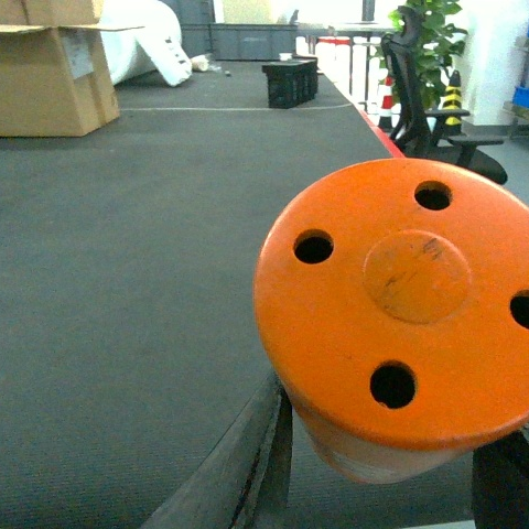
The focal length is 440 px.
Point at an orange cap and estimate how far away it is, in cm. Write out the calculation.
Location: (419, 304)
Opposite edges: (348, 167), (485, 442)
Apparent size = sqrt((485 - 348)^2 + (442 - 167)^2) = 307 px
Physical size ≈ 4.6 cm
Depth = focal length * physical size / apparent size = 440 * 4.6 / 307 = 6.6 cm
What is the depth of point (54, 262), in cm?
57.8
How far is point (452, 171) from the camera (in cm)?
7.1
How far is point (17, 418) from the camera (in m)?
0.359
